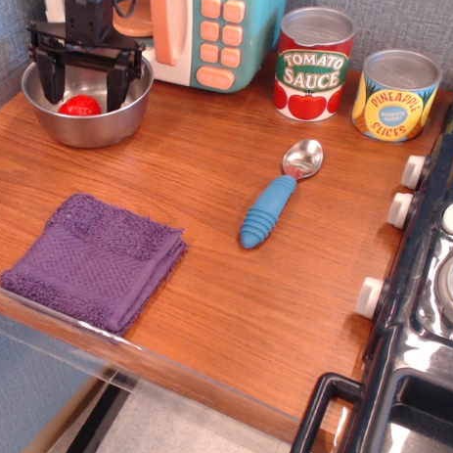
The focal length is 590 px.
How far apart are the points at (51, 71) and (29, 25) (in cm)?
4.1
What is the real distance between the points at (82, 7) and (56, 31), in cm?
4.0
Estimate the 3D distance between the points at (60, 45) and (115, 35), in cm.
5.3
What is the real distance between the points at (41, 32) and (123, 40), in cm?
6.9
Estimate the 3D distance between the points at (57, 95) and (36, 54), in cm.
4.6
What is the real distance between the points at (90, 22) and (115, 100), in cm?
7.0
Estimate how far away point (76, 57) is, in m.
0.513
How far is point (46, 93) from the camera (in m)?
0.534
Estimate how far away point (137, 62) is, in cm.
50.8
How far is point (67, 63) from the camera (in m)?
0.519
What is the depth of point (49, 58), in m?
0.508
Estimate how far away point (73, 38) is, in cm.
49.6
